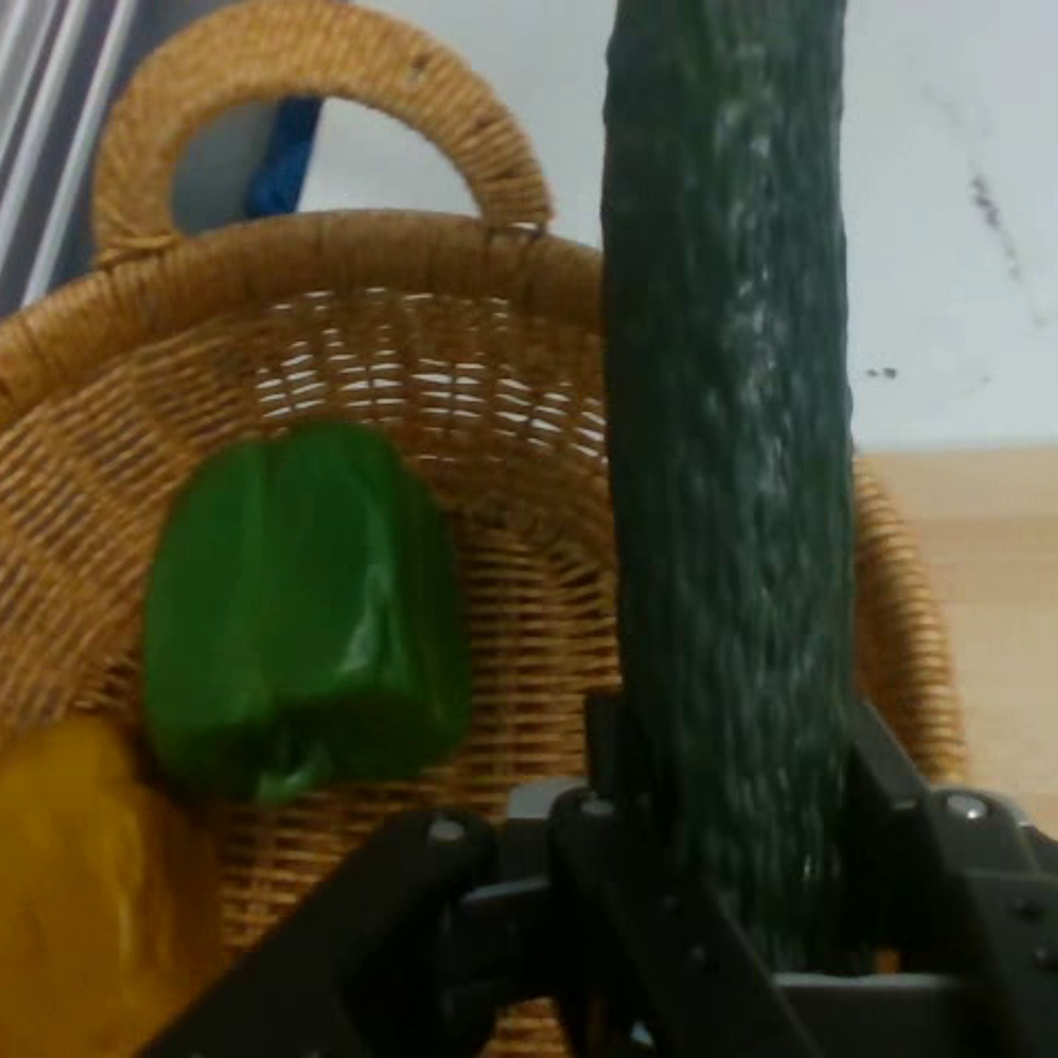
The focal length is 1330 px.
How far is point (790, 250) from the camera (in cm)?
14.5
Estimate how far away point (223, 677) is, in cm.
27.7
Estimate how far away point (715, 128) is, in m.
0.143
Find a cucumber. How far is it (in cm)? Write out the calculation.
Location: (728, 488)
Edge pixels: (611, 484), (851, 480)
Apparent size = sqrt((851 - 611)^2 + (484 - 480)^2) = 240 px
Real size ≈ 2.7 cm
Distance = focal length * real size / apparent size = 1330 * 2.7 / 240 = 15.0 cm
